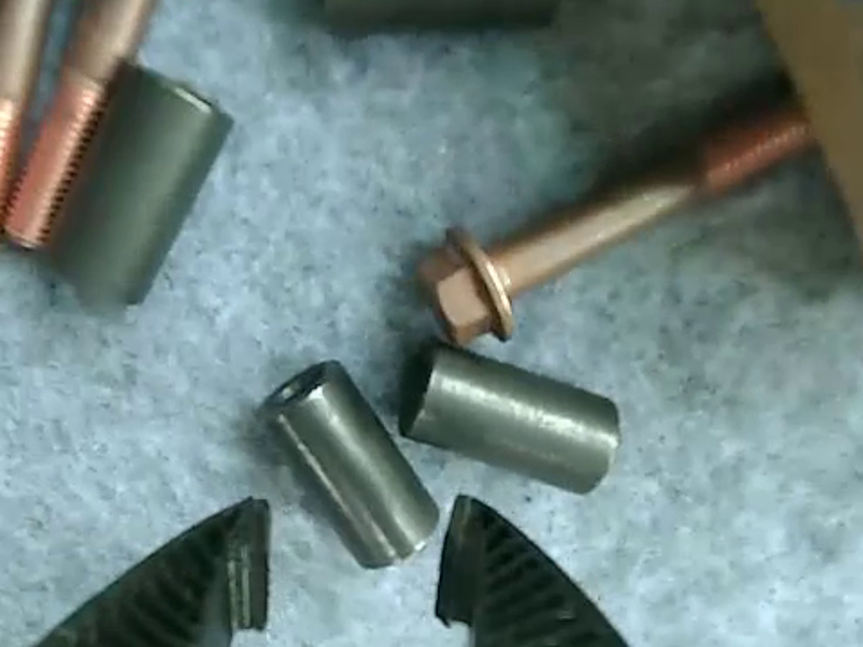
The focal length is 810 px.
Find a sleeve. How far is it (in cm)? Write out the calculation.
Position in the image: (352, 464)
Edges: (288, 378), (409, 557)
Span in the image = √((409 - 288)² + (557 - 378)²) = 216 px
True span ≈ 3.8 cm
Depth = focal length · true span / span in the image = 810 · 3.8 / 216 = 14.2 cm
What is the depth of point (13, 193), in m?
0.13
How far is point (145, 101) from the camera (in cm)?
12.0
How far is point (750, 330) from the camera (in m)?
0.15
